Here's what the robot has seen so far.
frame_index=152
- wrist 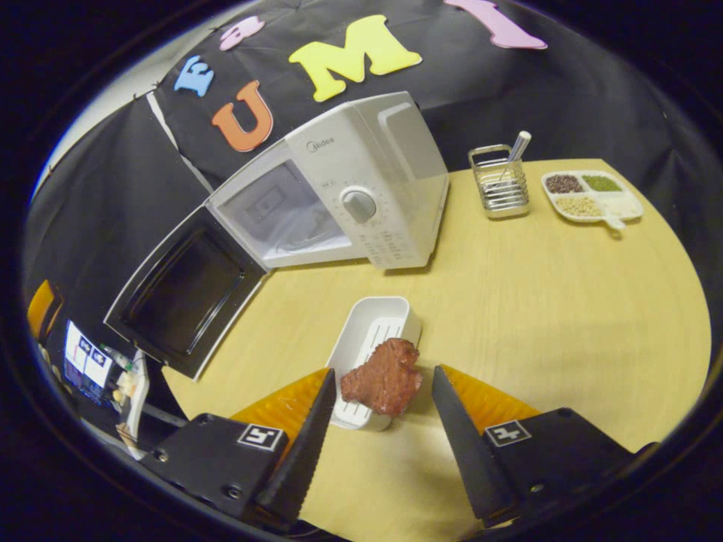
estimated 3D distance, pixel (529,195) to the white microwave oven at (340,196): 33.4 cm
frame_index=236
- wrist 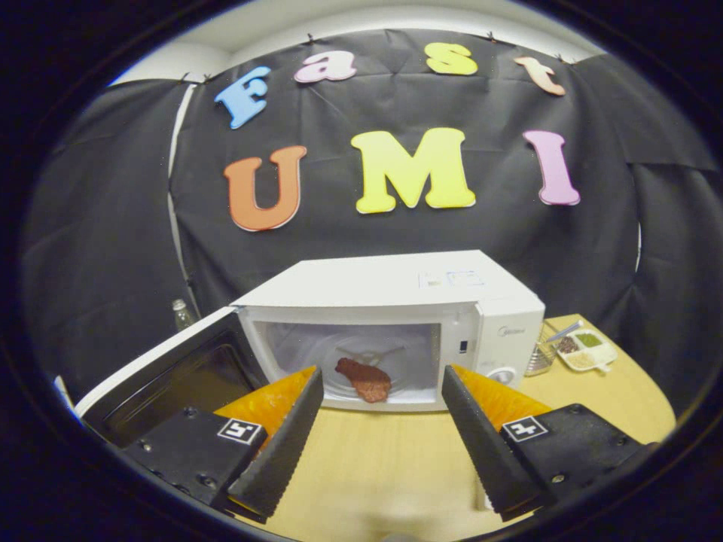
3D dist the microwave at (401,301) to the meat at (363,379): 21.9 cm
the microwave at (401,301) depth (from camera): 27.2 cm
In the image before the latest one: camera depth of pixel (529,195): 32.9 cm
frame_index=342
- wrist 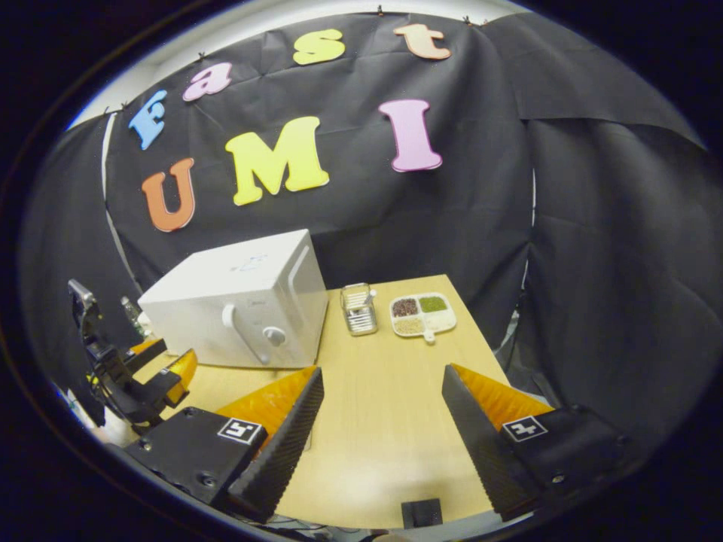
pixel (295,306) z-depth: 45.4 cm
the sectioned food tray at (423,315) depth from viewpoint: 58.0 cm
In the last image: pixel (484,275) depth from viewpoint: 87.5 cm
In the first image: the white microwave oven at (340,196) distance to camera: 25.2 cm
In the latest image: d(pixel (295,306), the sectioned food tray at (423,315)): 31.6 cm
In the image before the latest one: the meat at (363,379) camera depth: 39.0 cm
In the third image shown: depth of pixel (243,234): 82.6 cm
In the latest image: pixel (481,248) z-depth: 82.8 cm
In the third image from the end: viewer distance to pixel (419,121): 33.2 cm
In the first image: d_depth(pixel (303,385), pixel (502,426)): 5.7 cm
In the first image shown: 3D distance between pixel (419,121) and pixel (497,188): 18.7 cm
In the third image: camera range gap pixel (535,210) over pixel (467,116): 11.0 cm
